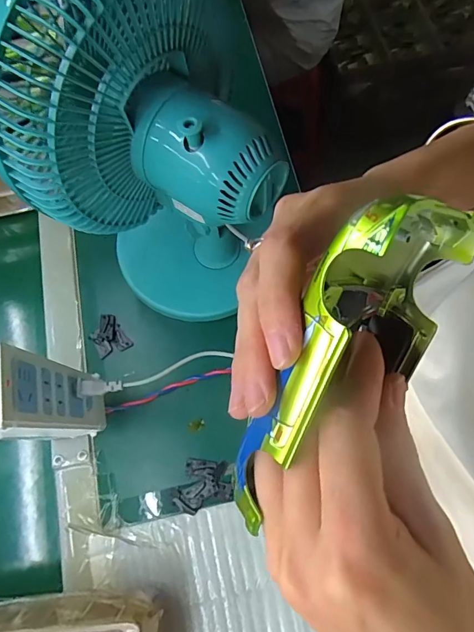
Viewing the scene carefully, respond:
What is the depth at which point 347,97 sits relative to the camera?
114.5cm

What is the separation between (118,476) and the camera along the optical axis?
18.27 inches

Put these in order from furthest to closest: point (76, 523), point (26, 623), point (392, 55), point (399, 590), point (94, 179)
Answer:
1. point (392, 55)
2. point (76, 523)
3. point (26, 623)
4. point (94, 179)
5. point (399, 590)

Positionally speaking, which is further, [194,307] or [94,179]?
[194,307]

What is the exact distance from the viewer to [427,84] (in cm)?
119.3

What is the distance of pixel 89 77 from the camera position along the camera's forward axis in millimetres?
311

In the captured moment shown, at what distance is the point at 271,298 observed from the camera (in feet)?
0.44

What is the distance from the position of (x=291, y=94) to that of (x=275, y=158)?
900 mm

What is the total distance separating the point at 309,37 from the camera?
867 mm

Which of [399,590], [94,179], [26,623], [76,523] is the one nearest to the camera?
[399,590]

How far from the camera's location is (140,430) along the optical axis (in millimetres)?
474

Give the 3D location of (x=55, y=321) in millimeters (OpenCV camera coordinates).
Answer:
(-214, 5, 503)

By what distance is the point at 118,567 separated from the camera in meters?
0.44

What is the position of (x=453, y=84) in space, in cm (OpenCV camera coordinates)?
(64.1, -68.4, 120.7)

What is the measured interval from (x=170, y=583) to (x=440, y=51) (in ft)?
4.60

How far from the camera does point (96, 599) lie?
0.38 meters

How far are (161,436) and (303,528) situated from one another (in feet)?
1.18

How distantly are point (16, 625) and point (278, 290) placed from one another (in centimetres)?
37.4

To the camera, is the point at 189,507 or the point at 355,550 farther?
the point at 189,507

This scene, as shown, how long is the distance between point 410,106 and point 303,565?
1.39m

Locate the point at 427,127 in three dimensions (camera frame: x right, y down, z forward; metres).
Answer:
(0.583, -0.579, 1.262)

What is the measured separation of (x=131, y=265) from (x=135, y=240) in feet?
0.10

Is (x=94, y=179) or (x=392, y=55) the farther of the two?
(x=392, y=55)
